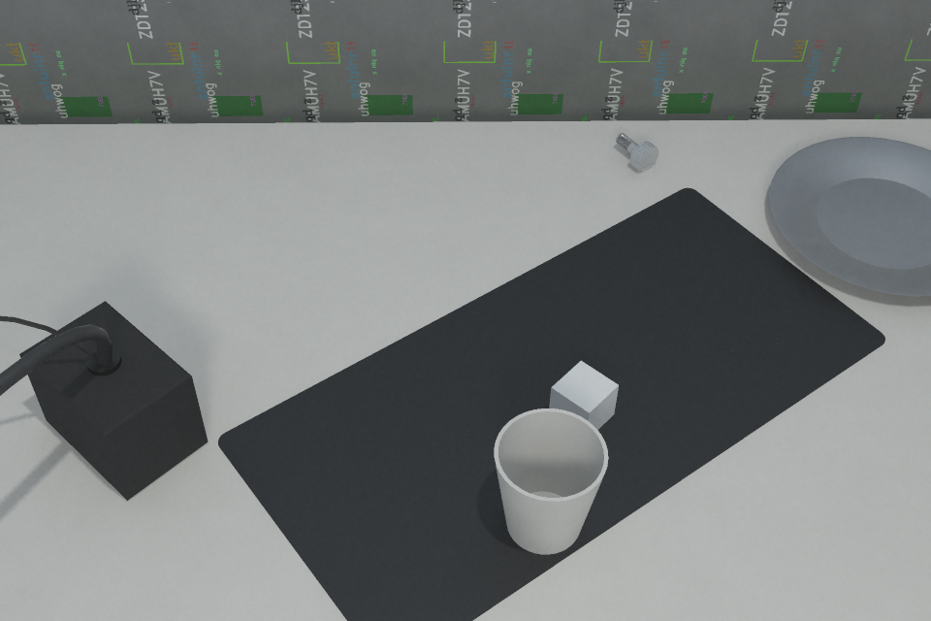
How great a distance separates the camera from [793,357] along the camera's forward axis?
1.03 metres

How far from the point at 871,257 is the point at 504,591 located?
0.50 metres

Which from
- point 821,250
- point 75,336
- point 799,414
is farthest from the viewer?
point 821,250

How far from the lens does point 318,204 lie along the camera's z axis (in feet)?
3.81

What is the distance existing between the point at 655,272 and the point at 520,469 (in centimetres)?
28.6

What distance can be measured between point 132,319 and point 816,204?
2.160 feet

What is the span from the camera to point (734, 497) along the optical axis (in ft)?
3.06

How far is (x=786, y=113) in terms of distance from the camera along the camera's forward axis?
53.78 inches

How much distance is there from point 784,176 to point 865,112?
266 mm

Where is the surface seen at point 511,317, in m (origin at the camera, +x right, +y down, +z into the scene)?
(0.041, 0.007, 1.058)

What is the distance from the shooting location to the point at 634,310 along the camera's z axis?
3.495 feet

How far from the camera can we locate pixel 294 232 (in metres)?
1.13

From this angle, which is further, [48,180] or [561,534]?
[48,180]

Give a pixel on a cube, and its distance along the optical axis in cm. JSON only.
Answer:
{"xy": [586, 394], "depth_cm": 94.9}

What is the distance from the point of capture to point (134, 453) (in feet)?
2.94

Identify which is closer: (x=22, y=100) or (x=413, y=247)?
(x=413, y=247)

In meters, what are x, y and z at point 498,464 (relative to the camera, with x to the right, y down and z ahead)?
(0.024, 0.109, 0.840)

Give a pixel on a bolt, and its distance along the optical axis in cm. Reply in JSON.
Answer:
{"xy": [639, 152], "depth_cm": 118.1}

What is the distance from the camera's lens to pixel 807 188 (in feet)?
3.83
